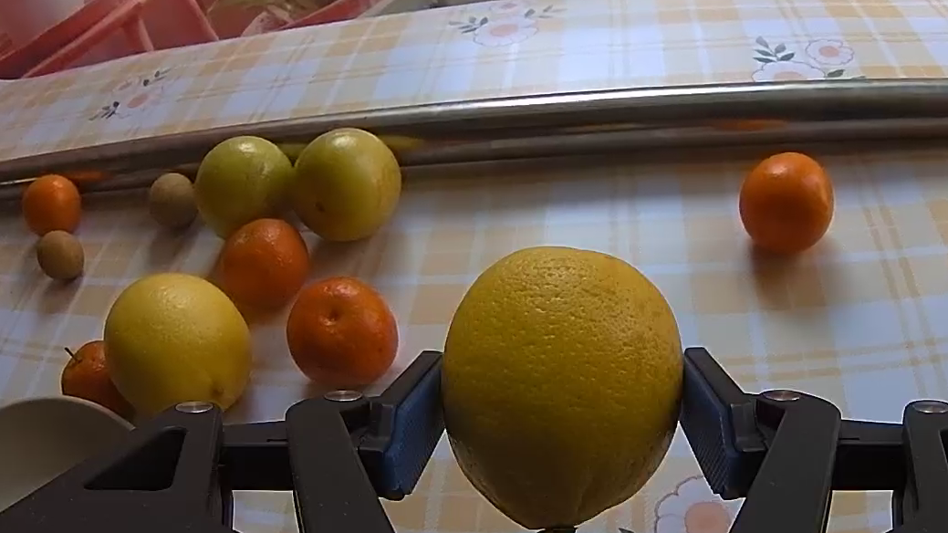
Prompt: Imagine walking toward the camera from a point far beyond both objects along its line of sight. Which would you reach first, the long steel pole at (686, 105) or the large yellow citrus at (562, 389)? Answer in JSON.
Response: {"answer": "the long steel pole"}

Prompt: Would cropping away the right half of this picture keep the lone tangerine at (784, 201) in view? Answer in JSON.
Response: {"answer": "no"}

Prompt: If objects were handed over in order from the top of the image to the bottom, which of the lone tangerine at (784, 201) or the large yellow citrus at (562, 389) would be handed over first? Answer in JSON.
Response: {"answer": "the lone tangerine"}

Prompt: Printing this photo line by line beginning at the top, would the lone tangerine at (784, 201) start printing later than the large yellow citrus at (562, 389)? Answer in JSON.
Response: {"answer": "no"}

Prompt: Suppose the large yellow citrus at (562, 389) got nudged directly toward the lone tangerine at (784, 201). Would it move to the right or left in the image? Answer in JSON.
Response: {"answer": "right"}

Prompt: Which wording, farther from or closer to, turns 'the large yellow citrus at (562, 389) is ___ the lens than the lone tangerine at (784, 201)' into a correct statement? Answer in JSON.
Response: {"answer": "closer to"}

